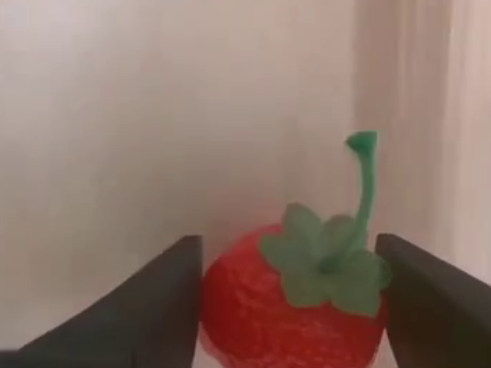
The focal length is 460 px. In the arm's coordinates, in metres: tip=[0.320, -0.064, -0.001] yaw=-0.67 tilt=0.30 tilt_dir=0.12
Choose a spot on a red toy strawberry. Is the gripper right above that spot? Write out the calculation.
Red toy strawberry: pixel (291, 316)
Spot straight below the gripper: (293, 249)
Error right in the image: about -0.007 m
Error up in the image: about -0.007 m
Image right, in the arm's axes = (cos(yaw), sin(yaw)) = (cos(-0.67), sin(-0.67)) = (0.784, -0.621)
Image up, in the arm's axes = (-sin(yaw), cos(yaw)) = (0.621, 0.784)
Move = error right * image right + error up * image up = -0.007 * (0.784, -0.621) + (-0.007) * (0.621, 0.784) = (-0.010, -0.001) m
New position = tip + move = (0.320, -0.064) + (-0.010, -0.001) = (0.310, -0.065) m
Distance to move = sqrt((-0.010)^2 + (-0.001)^2) = 0.010 m
Lined up (within 0.02 m)? 0.010 < 0.02, so yes
